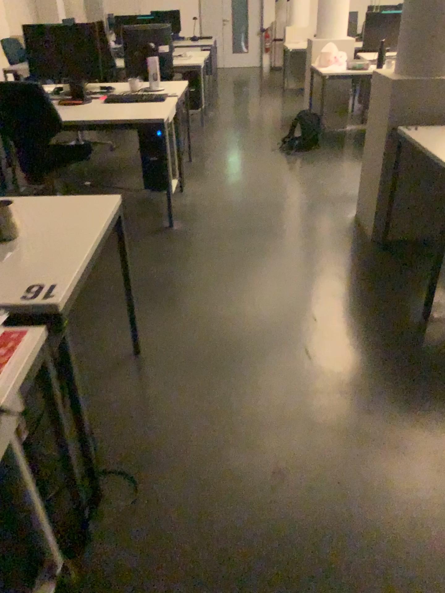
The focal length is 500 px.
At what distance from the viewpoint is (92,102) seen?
3512 millimetres

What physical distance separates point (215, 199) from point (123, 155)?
1531 millimetres

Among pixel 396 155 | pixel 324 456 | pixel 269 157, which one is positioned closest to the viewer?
pixel 324 456

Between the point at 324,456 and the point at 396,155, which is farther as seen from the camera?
the point at 396,155

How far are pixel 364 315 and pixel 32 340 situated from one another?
5.85 feet

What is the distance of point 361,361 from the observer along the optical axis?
7.02ft

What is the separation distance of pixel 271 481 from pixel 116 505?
0.50m

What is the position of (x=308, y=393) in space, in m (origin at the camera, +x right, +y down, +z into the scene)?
(0.35, 0.41, 1.98)

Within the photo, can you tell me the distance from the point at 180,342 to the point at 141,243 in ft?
3.88

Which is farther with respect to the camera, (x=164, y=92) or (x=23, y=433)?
(x=164, y=92)

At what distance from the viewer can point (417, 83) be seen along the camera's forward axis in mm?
2734

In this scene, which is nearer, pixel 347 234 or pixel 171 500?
pixel 171 500

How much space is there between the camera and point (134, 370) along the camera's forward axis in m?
2.11

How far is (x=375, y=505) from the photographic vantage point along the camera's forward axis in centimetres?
152

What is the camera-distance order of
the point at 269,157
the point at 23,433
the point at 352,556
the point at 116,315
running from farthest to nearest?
the point at 269,157 → the point at 116,315 → the point at 352,556 → the point at 23,433

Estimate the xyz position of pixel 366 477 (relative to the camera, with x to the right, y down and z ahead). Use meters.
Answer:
(0.47, 0.61, 1.62)

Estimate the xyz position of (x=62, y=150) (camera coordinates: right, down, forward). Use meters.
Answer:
(-1.11, -0.97, 3.44)

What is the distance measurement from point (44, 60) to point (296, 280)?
2.43 m

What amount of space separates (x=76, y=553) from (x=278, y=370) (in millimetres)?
1034

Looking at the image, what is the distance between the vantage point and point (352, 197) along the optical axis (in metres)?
3.96

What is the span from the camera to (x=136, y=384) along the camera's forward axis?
2.03 metres

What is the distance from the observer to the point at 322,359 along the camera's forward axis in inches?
85.2

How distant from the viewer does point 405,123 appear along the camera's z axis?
284cm
